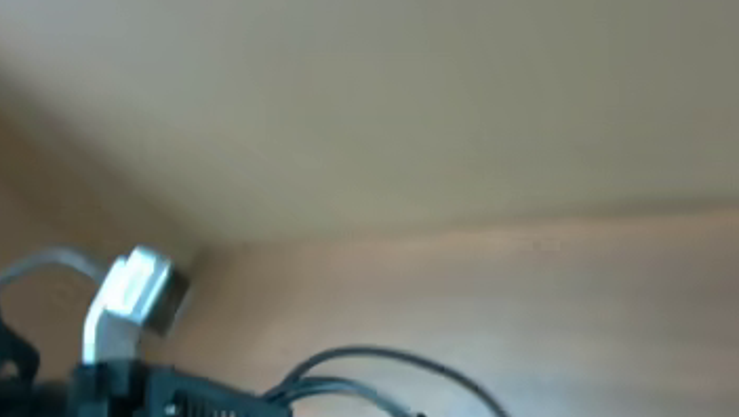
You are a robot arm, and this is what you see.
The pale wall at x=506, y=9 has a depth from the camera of 21in.
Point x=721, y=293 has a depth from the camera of 21in.
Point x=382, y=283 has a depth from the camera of 33in.
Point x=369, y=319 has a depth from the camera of 31in.
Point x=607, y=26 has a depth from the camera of 20in.
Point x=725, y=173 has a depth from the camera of 22in.
